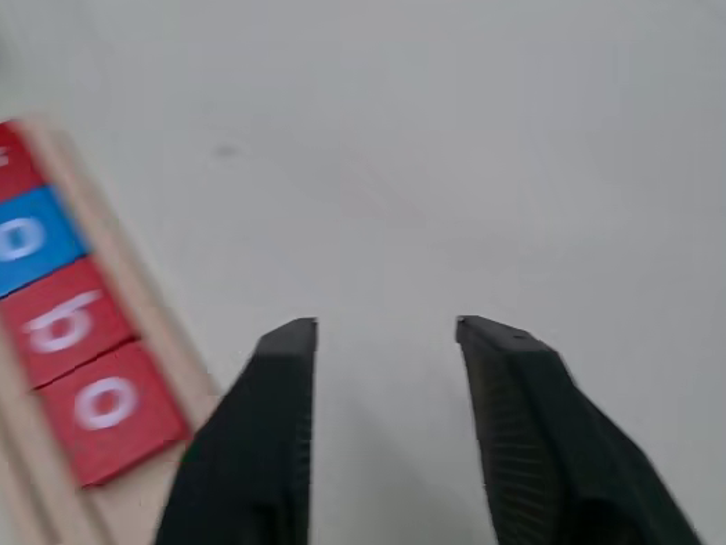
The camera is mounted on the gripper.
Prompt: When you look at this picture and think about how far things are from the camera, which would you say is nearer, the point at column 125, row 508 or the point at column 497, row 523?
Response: the point at column 497, row 523

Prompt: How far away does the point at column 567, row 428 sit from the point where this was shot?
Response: ~6.6 cm

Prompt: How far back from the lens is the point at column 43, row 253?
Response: ~16.4 cm

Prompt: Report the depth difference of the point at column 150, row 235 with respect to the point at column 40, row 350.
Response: ~3.5 cm

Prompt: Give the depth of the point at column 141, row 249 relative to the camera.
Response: ~18.2 cm

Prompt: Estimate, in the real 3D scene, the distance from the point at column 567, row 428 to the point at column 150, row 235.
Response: ~15.8 cm

